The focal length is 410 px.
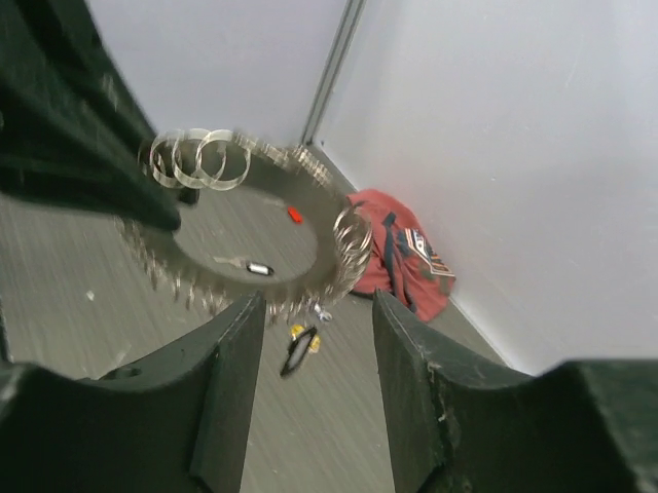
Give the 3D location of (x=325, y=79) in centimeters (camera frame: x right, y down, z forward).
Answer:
(0.5, -41.8, 97.9)

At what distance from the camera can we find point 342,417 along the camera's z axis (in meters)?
0.56

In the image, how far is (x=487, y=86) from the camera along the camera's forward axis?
69.3 cm

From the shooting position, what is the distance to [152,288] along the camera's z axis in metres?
0.60

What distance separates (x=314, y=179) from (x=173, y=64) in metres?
0.74

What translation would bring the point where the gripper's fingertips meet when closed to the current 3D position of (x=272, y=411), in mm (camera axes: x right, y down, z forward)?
(-65, 195, 385)

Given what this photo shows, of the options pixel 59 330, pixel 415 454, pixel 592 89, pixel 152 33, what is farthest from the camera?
pixel 152 33

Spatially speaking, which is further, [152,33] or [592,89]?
[152,33]

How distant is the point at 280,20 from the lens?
0.82 metres

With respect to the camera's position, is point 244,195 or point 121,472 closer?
point 121,472

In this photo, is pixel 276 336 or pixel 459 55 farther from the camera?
pixel 459 55

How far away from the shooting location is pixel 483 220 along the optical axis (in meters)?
0.75

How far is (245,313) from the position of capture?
4.63 inches

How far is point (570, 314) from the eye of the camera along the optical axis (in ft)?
2.17

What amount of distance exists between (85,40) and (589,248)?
690 mm

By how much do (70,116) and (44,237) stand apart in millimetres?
550

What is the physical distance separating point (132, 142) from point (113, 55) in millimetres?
669

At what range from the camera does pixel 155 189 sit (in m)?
0.18

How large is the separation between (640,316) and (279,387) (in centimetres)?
53.4

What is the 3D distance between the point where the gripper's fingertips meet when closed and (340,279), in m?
0.07

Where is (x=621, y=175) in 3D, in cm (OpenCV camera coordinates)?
(42.5, -10.9, 57.0)

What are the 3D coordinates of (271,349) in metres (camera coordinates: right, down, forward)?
(-0.076, 0.146, 0.599)

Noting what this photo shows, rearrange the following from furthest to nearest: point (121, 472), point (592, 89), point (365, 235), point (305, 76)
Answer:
point (305, 76) → point (592, 89) → point (365, 235) → point (121, 472)

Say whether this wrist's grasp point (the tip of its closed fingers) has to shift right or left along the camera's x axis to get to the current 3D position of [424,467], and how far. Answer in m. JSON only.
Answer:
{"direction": "right", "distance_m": 0.020}

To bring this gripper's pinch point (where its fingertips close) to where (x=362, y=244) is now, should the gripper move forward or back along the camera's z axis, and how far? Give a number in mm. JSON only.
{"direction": "forward", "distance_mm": 58}

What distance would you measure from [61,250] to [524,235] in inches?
29.43

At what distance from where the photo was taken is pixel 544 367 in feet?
2.34
